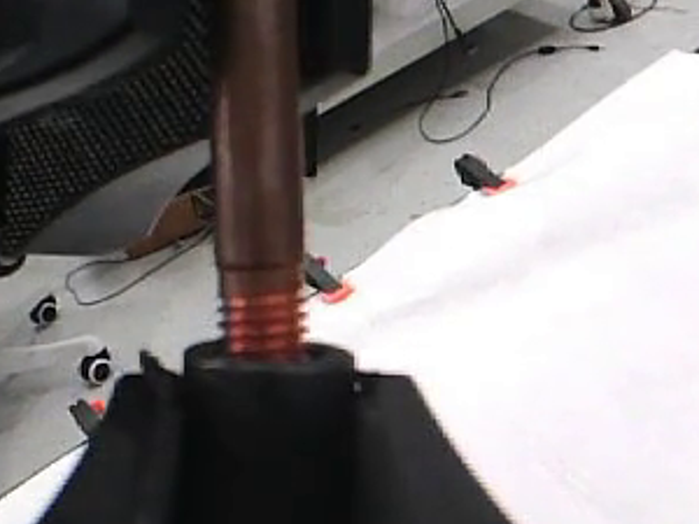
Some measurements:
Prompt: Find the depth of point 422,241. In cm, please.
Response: I'd estimate 73.8 centimetres.

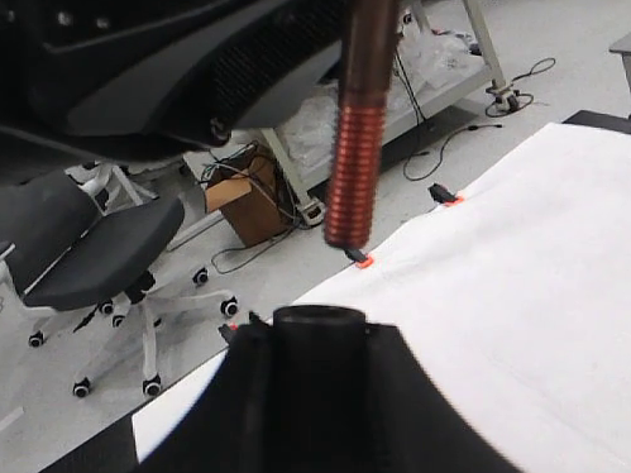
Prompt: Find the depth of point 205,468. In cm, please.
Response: I'd estimate 7.7 centimetres.

